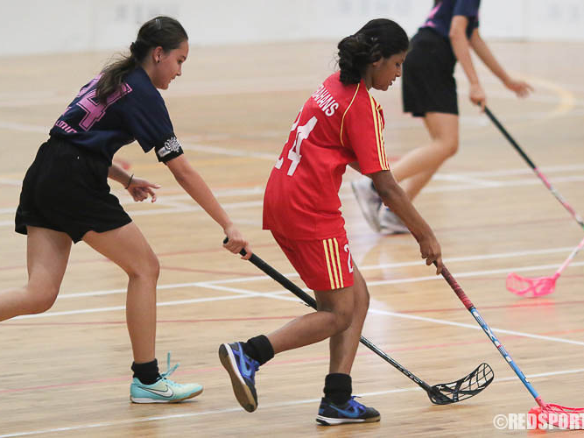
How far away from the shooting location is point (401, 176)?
15521 millimetres

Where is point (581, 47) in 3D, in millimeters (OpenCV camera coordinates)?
(5371, -3172, 43790)

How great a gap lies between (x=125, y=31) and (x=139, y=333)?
40514 millimetres

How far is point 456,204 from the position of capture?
1782 centimetres

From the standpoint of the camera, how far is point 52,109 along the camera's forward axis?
30.5 m

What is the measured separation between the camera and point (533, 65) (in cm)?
3936

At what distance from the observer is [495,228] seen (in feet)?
52.8

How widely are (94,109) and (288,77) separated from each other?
29.5m

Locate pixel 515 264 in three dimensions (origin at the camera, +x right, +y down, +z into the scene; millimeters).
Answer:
(1327, 268, 14041)

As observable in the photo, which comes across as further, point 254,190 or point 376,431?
point 254,190

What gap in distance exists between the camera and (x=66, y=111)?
8894 millimetres

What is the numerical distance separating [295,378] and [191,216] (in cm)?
741

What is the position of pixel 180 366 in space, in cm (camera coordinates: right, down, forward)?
(-48, 64, 1028)

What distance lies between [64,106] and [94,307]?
18953mm

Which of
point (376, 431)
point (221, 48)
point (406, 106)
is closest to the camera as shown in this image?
point (376, 431)

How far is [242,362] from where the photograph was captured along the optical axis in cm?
835

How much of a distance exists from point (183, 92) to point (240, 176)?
14.5 meters

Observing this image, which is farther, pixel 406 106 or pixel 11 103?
pixel 11 103

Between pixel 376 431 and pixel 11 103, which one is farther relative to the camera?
pixel 11 103

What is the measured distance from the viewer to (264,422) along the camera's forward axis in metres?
8.77

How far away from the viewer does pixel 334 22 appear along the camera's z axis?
52.8 meters

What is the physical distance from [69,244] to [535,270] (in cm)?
513

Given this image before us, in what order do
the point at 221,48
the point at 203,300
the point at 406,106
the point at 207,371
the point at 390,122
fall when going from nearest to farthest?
1. the point at 207,371
2. the point at 203,300
3. the point at 406,106
4. the point at 390,122
5. the point at 221,48
